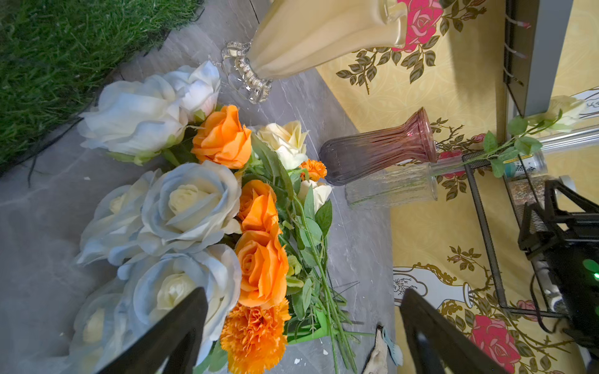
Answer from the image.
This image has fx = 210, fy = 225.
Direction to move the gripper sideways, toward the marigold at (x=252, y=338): left.
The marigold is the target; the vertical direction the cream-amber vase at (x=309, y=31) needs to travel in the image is down.
